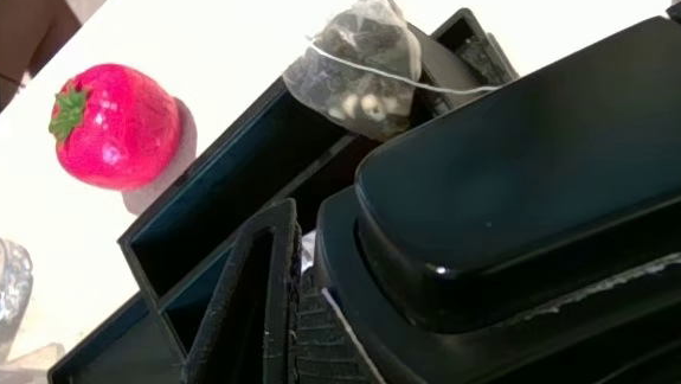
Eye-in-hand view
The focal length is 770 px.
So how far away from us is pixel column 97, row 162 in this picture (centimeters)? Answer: 45
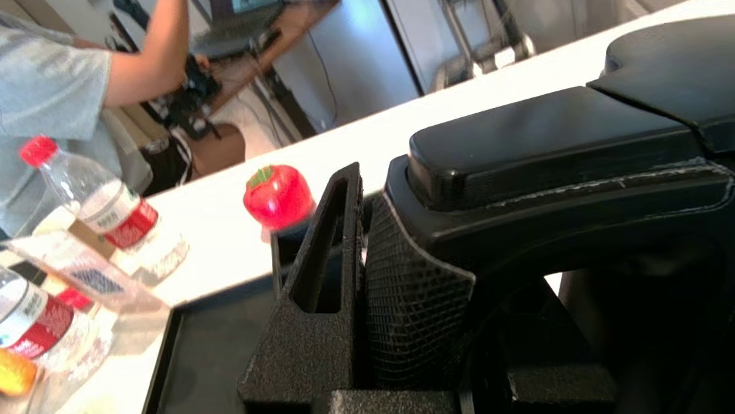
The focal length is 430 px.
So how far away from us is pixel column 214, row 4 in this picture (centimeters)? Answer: 143
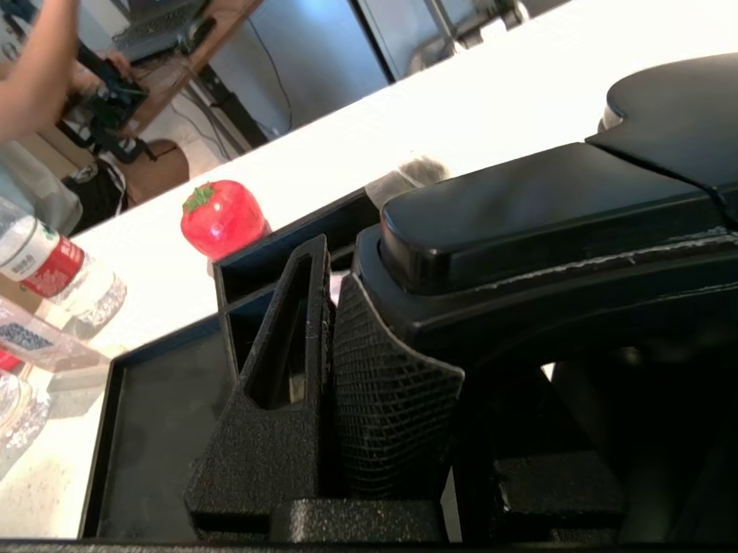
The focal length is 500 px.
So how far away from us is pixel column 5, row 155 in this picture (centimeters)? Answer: 86
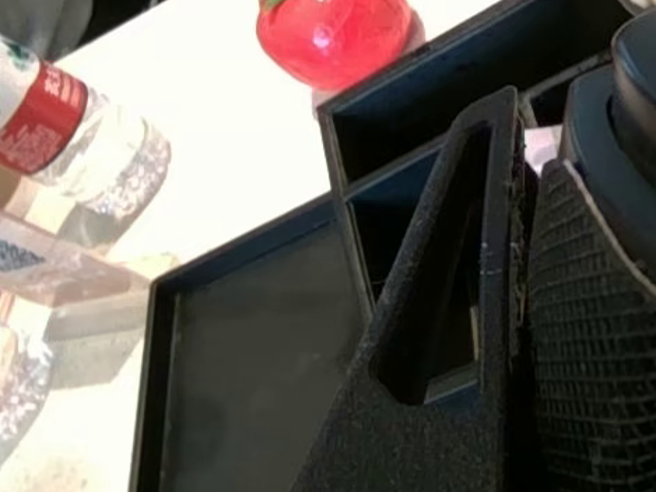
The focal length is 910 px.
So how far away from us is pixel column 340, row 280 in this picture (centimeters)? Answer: 44
